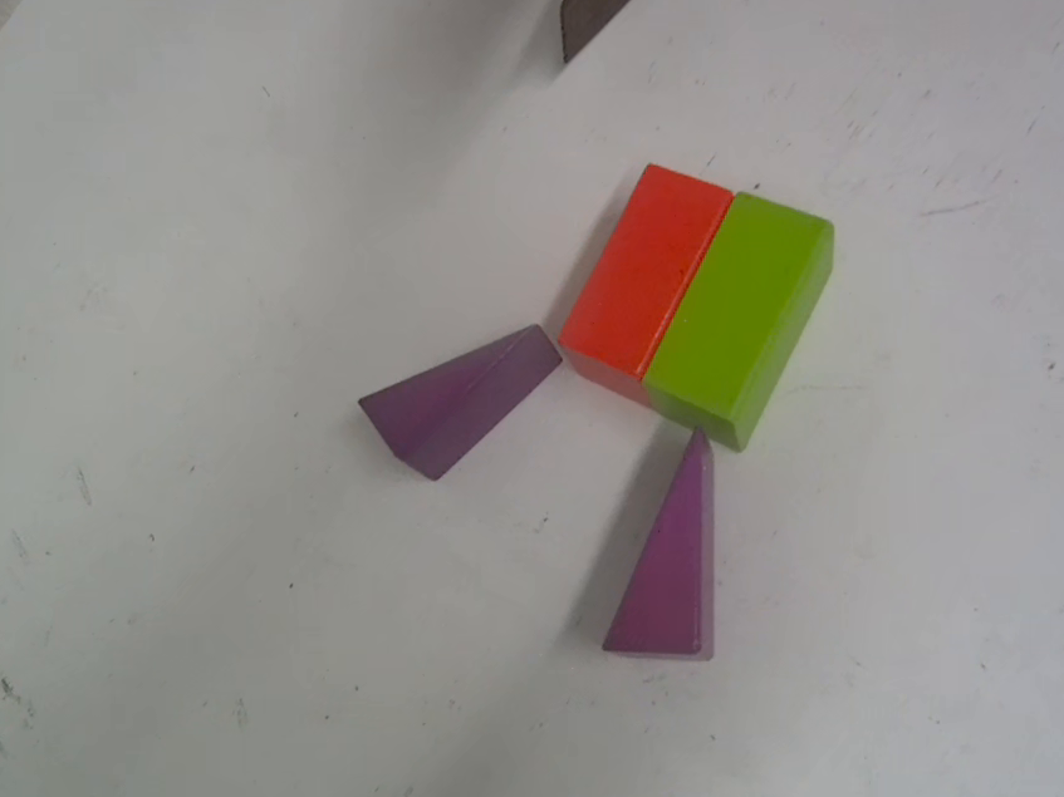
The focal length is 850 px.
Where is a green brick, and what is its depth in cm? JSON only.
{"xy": [741, 318], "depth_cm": 23.6}
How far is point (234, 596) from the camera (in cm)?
30.5
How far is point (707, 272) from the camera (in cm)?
24.3
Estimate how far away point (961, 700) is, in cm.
22.1
